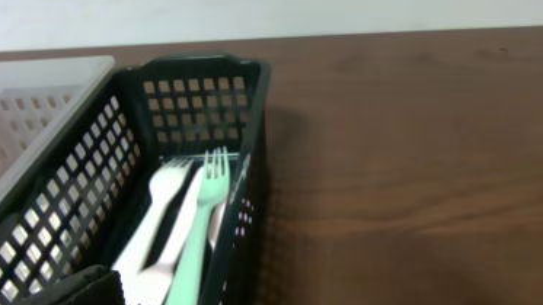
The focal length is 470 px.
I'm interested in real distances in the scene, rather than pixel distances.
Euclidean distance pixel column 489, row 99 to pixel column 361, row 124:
5.1 in
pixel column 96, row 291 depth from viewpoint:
3.8 in
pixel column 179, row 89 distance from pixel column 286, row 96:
5.6 in
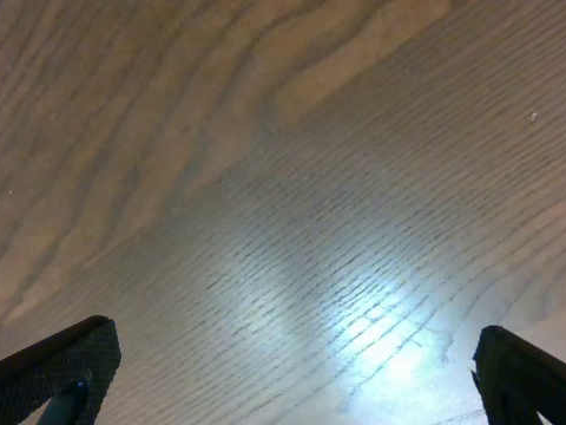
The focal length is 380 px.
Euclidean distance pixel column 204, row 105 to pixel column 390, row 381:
7.9 in
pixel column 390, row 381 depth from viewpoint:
9.5 in
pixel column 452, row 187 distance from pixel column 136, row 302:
7.8 in
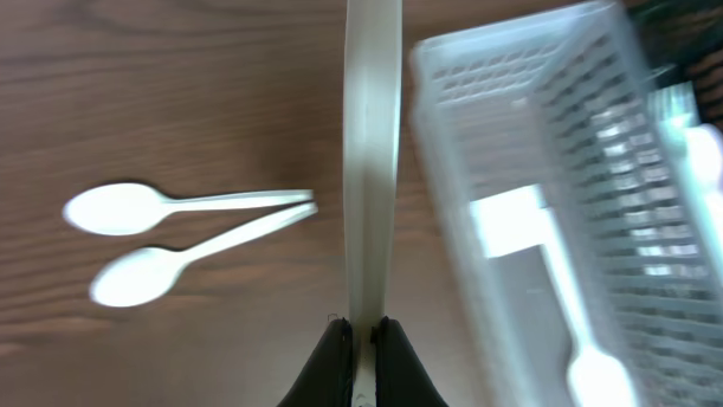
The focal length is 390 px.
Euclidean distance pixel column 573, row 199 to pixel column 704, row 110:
5.0 in
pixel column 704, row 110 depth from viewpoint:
12.0 in
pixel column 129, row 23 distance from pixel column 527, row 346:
15.8 in
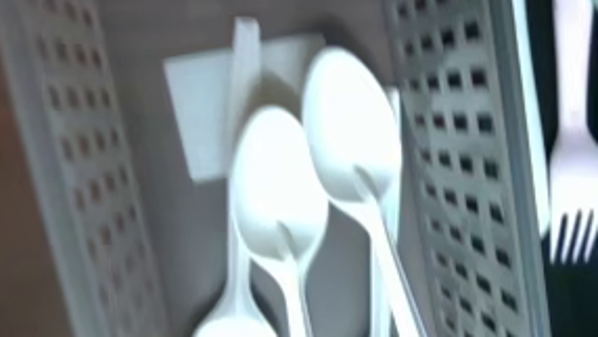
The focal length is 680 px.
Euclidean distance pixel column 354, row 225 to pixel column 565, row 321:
4.0 in
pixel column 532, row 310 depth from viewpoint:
7.4 in
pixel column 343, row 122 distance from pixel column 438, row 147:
1.5 in
